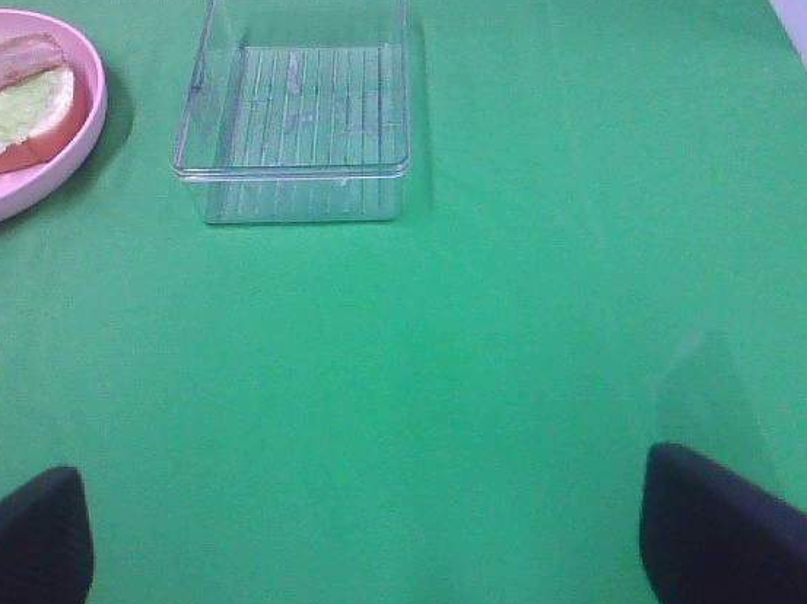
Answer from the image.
Depth-wise, along the approach, the bread slice @ (x=64, y=117) lies in front of the fingers by 15.0 inches.
Seen from the wrist camera, the bread slice @ (x=64, y=117) is offset from the fingertips by 6.9 inches to the left.
To line the gripper up with the bread slice @ (x=64, y=117) in its own frame, it must move 1.0 inches up.
